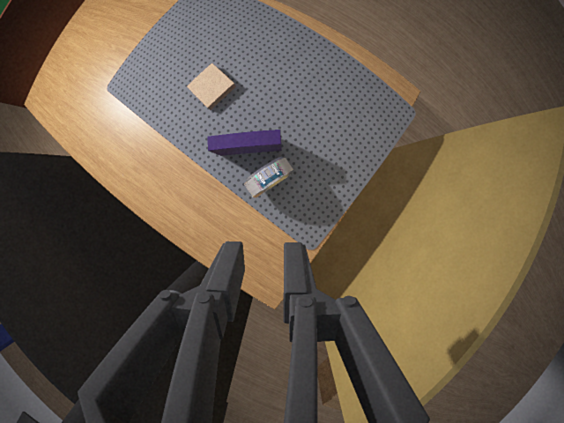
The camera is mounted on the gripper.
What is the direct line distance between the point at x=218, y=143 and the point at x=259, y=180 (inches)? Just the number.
4
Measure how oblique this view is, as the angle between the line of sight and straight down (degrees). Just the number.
7
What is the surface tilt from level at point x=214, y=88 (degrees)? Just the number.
0
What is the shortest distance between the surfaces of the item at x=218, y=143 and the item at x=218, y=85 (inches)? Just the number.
3
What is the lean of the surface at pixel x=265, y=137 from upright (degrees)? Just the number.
90
